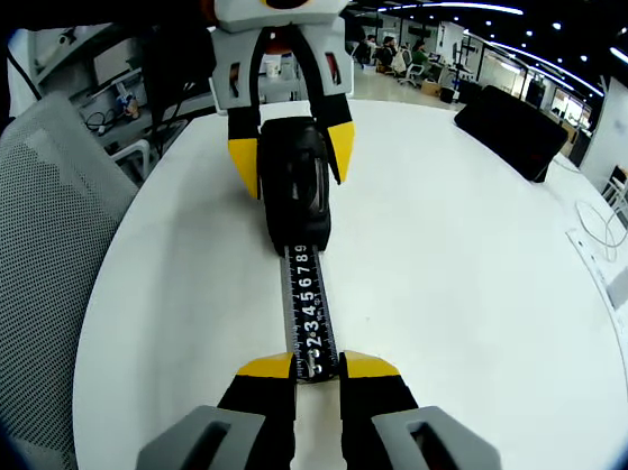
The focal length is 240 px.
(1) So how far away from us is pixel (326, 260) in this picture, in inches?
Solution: 7 inches
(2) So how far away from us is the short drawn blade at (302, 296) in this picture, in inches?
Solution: 6 inches
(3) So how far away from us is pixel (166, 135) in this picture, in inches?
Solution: 44 inches
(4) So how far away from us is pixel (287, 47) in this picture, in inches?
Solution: 5 inches
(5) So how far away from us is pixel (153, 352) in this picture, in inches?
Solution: 5 inches
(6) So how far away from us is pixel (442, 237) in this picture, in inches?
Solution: 7 inches
